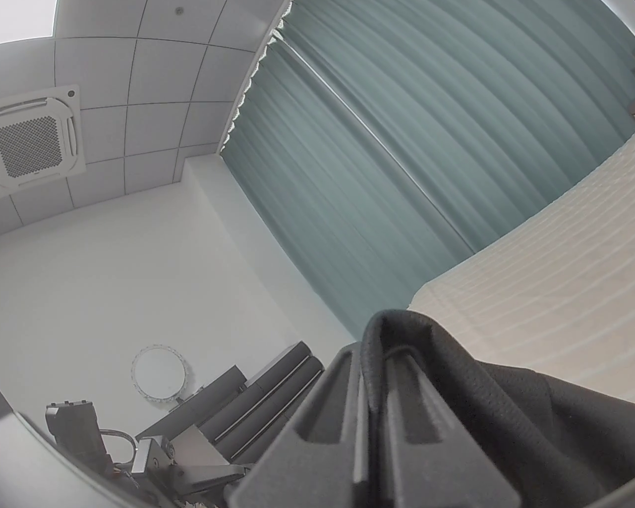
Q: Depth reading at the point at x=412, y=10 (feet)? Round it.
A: I'd say 4 feet.
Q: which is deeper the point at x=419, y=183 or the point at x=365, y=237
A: The point at x=365, y=237 is further away.
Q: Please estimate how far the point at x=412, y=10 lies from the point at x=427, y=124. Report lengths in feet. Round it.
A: ~3 feet
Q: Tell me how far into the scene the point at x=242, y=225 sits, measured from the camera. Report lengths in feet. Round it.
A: Roughly 9 feet from the viewpoint.
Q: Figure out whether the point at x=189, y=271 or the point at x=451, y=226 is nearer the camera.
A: The point at x=451, y=226 is the nearer one.
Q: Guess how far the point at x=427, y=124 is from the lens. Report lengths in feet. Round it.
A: Depth: 5 feet.
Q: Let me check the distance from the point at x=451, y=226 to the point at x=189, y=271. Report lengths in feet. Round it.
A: 8 feet
